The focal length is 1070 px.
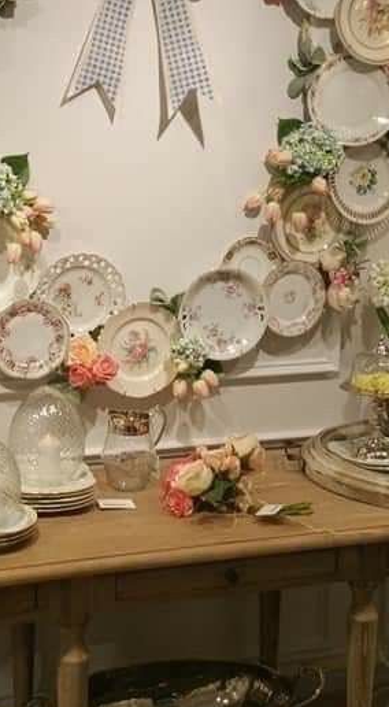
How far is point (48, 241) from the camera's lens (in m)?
2.49

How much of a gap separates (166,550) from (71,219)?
845 millimetres

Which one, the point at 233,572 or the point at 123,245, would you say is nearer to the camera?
the point at 233,572

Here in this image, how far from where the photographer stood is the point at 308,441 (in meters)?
2.67

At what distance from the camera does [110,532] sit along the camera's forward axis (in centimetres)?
217

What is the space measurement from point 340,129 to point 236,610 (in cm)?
127

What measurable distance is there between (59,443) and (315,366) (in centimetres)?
78

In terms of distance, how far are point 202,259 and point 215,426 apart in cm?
43

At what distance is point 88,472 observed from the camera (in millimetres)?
2384

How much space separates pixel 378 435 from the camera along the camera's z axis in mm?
2604

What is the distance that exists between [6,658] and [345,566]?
2.98 ft

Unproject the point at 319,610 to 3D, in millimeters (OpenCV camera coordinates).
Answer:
(333, 684, 2940)

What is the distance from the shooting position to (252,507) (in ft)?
7.53

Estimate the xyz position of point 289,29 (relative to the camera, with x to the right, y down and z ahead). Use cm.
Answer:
(24, -80, 262)

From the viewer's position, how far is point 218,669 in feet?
8.62

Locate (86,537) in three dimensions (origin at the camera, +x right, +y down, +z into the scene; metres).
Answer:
(-0.21, 0.36, 2.14)

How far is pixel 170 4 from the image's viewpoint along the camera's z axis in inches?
97.6

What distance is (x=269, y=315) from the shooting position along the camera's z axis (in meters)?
2.71

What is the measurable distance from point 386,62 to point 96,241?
871mm

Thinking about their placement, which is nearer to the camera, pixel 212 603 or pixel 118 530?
pixel 118 530

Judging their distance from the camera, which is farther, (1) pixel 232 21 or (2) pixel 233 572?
(1) pixel 232 21
